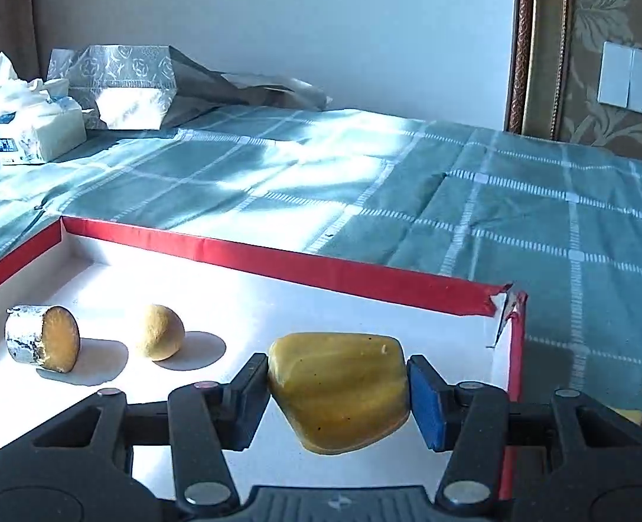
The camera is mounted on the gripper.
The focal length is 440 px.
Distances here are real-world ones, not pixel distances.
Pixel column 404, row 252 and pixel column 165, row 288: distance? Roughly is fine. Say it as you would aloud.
Sixteen centimetres
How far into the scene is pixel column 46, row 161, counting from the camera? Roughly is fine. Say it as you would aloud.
Fifty-two centimetres
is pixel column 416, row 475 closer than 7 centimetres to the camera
No
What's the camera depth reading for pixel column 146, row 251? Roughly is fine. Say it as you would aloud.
Twenty-eight centimetres
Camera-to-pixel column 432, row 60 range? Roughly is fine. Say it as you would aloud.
Sixty centimetres
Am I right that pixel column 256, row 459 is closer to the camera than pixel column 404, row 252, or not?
Yes
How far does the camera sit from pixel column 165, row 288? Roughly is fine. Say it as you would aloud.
Twenty-seven centimetres
